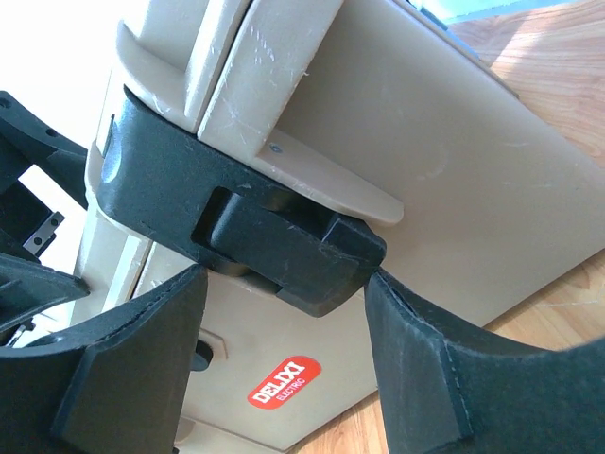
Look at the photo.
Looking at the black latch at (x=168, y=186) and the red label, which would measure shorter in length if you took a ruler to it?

The red label.

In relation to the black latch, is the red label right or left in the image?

Right.

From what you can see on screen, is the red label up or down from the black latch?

Down.

